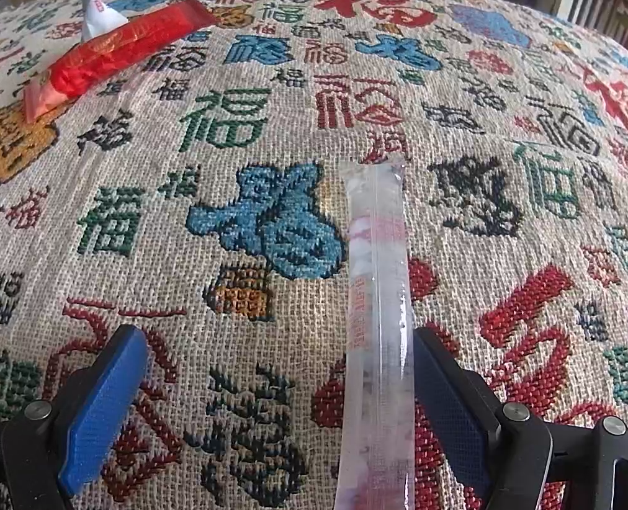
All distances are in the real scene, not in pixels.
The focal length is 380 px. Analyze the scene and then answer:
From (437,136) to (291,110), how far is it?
7.7 cm

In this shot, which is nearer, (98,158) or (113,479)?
(113,479)

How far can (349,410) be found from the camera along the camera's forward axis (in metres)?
0.101

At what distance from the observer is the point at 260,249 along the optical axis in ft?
0.459

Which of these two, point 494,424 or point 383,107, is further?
point 383,107

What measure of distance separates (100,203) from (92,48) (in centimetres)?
11.0

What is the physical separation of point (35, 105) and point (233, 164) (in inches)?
5.50

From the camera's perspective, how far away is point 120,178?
0.155 meters

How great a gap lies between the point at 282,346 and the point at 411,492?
0.198 ft

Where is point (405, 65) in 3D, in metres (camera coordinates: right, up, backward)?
(0.064, 0.124, -0.229)

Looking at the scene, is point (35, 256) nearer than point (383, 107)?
Yes

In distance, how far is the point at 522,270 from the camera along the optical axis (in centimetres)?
14.3

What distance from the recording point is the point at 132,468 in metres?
0.090

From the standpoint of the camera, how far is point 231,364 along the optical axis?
0.115m

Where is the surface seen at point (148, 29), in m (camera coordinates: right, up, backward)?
(-0.097, 0.136, -0.186)

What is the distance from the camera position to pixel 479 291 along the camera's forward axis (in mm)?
137

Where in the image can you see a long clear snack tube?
(378, 347)

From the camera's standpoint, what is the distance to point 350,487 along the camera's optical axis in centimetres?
8.8
